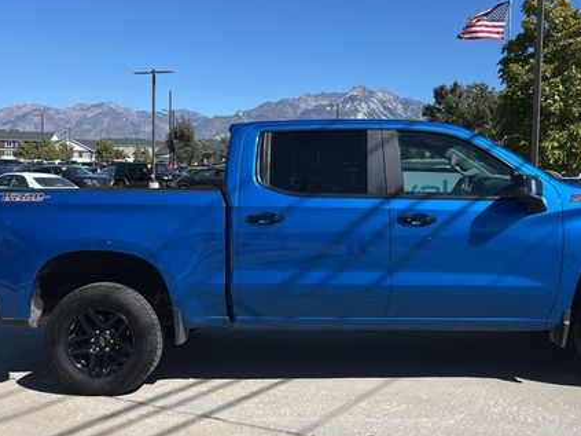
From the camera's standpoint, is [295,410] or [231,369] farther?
[231,369]

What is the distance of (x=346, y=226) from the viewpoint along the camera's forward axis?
471cm

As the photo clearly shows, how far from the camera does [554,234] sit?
4.64 m

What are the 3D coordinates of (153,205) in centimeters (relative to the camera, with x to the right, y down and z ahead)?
(-92, -8, 485)

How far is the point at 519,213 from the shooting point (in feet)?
15.3

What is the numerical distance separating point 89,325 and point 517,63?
15666 mm

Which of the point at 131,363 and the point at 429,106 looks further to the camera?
the point at 429,106

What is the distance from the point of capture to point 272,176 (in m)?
4.91

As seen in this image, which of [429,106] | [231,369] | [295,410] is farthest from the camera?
[429,106]

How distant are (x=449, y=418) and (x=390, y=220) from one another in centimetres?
132

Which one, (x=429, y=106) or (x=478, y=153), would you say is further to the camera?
(x=429, y=106)

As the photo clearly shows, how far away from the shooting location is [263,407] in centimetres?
473

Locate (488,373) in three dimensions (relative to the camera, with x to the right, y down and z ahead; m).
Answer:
(1.51, 1.19, 5.35)

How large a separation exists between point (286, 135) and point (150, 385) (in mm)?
2081

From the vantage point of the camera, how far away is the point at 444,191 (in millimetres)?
4849

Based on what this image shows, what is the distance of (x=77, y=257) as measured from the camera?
5168mm

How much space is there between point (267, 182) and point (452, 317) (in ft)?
5.16

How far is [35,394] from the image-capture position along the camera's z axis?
5178mm

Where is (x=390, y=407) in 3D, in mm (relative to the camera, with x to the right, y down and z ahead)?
(662, 1249, 4653)

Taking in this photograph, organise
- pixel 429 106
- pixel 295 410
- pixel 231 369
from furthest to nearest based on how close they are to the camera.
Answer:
pixel 429 106 → pixel 231 369 → pixel 295 410

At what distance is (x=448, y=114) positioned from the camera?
5454cm

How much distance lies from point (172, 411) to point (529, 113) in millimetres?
14803

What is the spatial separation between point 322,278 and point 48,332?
1.93m
